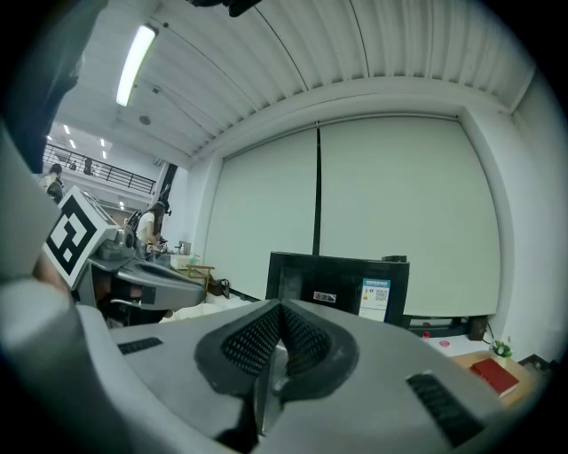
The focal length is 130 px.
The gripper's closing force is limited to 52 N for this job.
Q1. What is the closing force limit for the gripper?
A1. 52 N

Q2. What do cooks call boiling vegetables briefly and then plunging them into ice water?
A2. Blanching

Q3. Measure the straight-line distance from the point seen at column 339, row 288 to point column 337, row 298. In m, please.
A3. Roughly 0.025 m.

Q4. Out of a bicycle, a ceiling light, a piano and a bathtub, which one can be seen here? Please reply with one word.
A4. Light

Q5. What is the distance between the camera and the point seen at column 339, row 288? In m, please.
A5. Looks like 0.300 m.

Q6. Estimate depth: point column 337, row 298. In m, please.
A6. Around 0.297 m.

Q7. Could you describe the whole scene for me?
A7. A gripper with dark textured fingers is in the foreground of a bright indoor space with a white ridged ceiling. Behind it are a black screen-like panel with a sticker on it and large pale blinds. On the left, people can be seen in the background near a cube with a black and white pattern.

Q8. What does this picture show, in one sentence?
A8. It shows a wide-angle view past a gripper toward a black panel in front of large pale window blinds, with people working off to the left.

